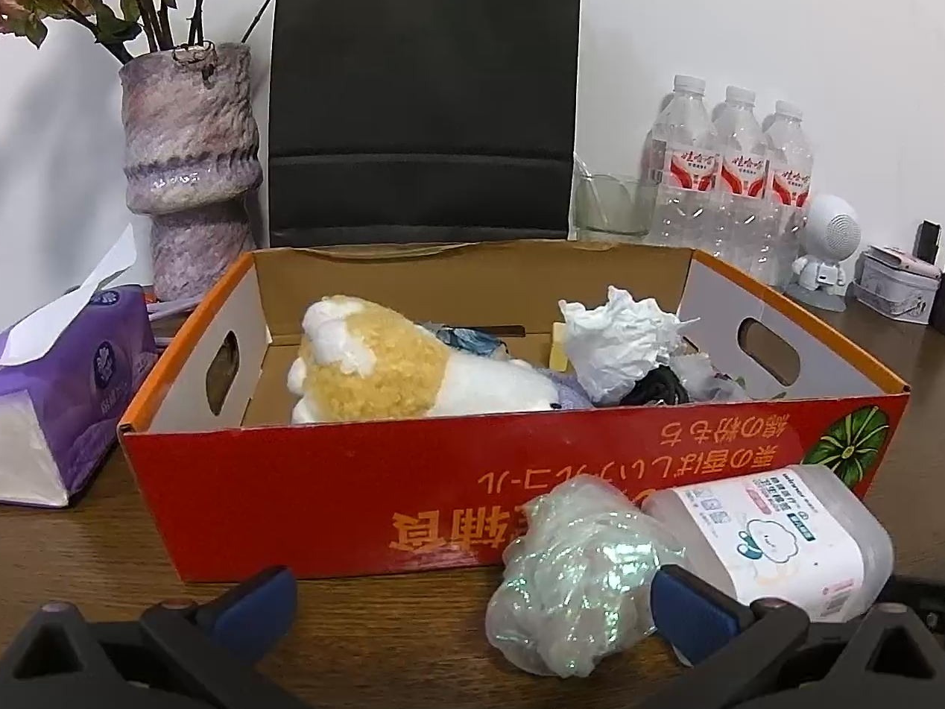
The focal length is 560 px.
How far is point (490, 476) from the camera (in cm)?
18.0
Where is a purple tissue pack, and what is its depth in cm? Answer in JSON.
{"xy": [29, 432], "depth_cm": 19.4}
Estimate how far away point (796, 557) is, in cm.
15.6
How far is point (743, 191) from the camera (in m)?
0.489
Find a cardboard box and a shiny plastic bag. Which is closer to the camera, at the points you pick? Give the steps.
Cardboard box: pixel (244, 492), depth ≈ 16.9 cm
Shiny plastic bag: pixel (571, 600), depth ≈ 14.1 cm
Depths: 14.1 < 16.9
Closer: shiny plastic bag
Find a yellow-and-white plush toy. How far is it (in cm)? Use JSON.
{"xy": [364, 364], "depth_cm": 19.1}
